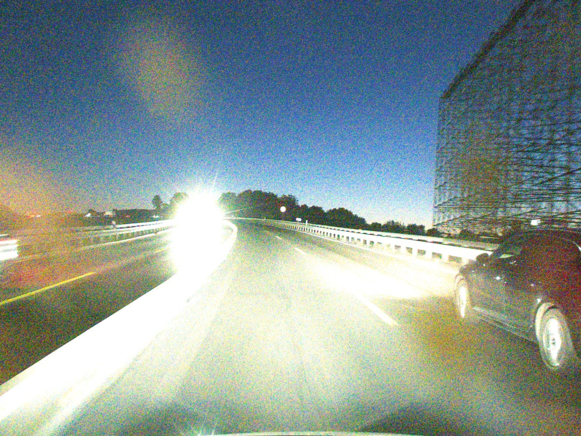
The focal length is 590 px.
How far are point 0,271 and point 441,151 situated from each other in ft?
190

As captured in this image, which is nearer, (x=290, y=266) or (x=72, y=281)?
(x=72, y=281)

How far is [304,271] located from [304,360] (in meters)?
10.5

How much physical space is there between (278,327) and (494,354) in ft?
9.58

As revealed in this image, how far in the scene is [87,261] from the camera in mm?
19970

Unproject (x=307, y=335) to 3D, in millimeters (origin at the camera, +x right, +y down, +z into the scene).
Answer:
(215, 1471, 7694)

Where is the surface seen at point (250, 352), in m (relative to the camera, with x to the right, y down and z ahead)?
(-0.45, 1.46, 6.67)

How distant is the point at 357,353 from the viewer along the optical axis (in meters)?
6.75

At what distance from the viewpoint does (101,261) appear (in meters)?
20.1

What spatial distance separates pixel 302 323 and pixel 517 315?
304 centimetres

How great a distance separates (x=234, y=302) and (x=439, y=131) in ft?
196

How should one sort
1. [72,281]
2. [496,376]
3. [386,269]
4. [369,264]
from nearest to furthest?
[496,376] → [72,281] → [386,269] → [369,264]

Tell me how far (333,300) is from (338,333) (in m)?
3.17

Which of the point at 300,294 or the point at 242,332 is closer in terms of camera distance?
the point at 242,332

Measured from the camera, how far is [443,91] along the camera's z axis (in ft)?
213

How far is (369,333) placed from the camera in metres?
7.94

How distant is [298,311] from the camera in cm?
964

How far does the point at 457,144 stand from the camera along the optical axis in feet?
186

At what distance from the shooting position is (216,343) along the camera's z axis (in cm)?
713

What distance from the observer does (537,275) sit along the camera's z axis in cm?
650

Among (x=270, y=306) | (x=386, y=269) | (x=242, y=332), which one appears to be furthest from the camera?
(x=386, y=269)

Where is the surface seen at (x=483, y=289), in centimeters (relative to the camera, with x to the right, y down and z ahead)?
(269, 95, 818)

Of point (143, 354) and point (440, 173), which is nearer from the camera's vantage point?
point (143, 354)
